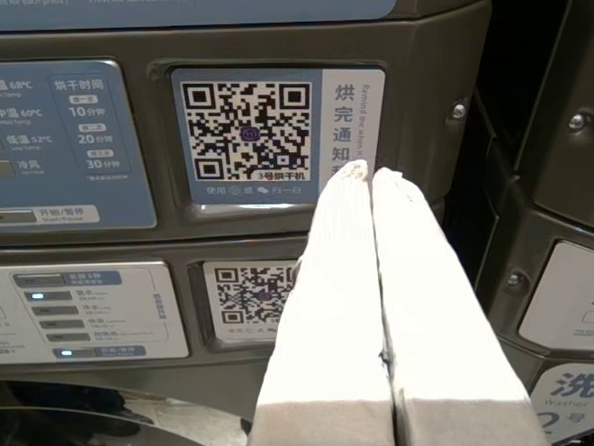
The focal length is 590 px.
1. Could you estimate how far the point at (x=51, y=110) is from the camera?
27.6 centimetres
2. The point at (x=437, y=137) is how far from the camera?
31.9 centimetres
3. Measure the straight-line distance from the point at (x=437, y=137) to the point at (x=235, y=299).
17.2 centimetres
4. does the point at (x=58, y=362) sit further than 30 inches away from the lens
no
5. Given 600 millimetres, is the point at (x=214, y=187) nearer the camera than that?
yes
